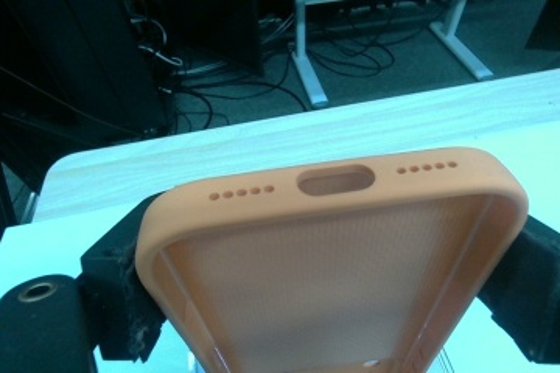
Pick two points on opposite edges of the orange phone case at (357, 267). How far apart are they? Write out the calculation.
Real span: about 7.5 cm
Opposite edges: (148, 289), (503, 252)
Span in the image = sqrt((503 - 148)^2 + (289 - 252)^2) = 357 px
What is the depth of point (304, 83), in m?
1.50
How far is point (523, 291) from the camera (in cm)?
7.2
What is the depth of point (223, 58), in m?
1.46
